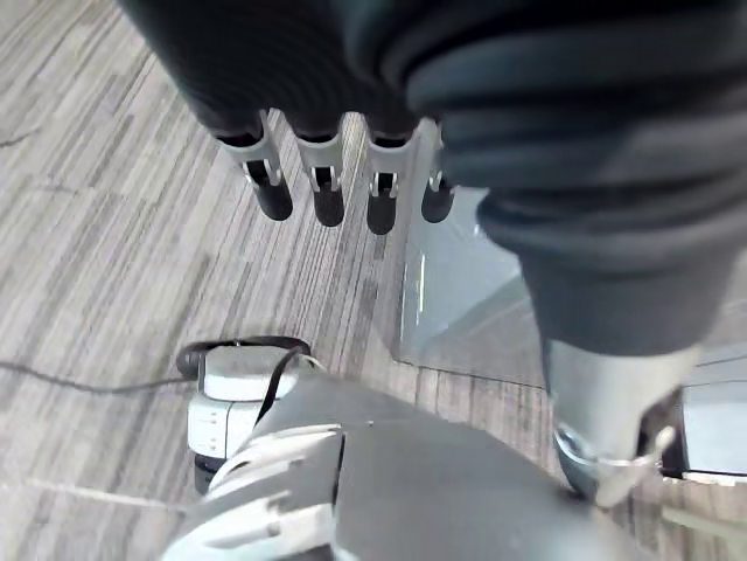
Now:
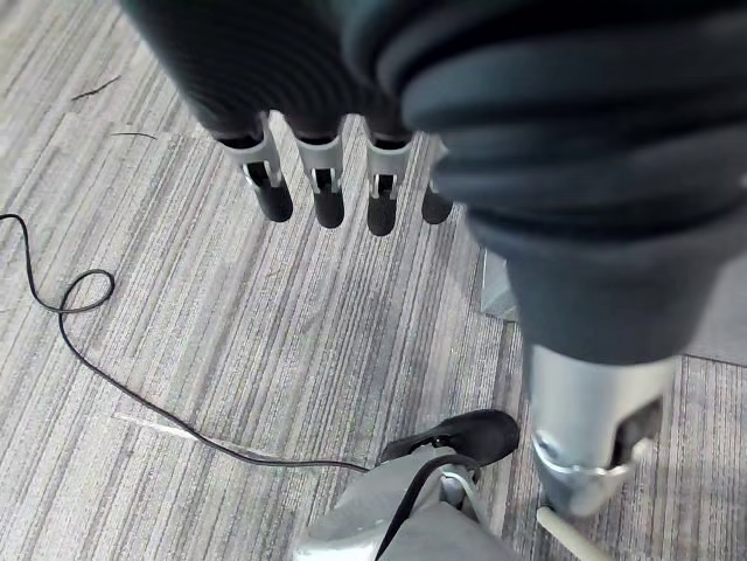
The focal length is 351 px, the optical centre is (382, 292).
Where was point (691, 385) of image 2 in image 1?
hidden
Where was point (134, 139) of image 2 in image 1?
[59, 193]
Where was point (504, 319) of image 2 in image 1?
[419, 366]
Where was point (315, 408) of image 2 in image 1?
hidden
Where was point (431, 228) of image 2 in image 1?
[357, 286]
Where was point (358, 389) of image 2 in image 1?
hidden
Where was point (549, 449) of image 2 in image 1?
moved
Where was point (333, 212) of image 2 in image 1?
on the gripper
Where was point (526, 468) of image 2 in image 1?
hidden
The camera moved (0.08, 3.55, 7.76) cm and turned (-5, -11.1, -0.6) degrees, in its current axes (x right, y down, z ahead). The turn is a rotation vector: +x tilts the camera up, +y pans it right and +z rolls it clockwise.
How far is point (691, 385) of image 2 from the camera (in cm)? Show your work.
Match in image 1: hidden, so can't triangulate
Estimated depth: about 50.2 cm
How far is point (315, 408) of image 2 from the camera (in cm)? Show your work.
Match in image 1: hidden, so can't triangulate
Estimated depth: about 50.7 cm
